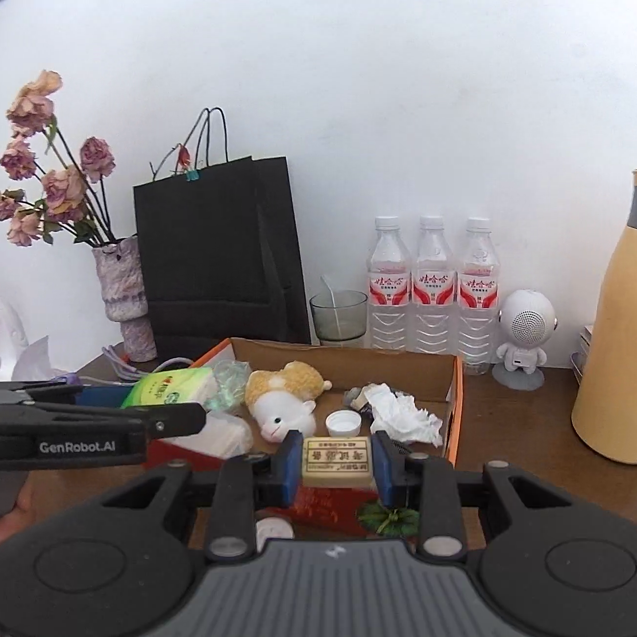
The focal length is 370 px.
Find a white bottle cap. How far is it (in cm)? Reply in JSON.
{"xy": [344, 423], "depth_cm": 41.0}
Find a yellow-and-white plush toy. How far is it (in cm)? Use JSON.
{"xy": [282, 397], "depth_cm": 40.7}
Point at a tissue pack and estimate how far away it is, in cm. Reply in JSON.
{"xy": [170, 387], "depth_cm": 21.7}
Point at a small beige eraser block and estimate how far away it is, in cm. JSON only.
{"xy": [336, 463], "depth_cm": 12.4}
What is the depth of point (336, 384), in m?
0.487
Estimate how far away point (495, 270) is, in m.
0.435
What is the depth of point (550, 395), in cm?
44.2
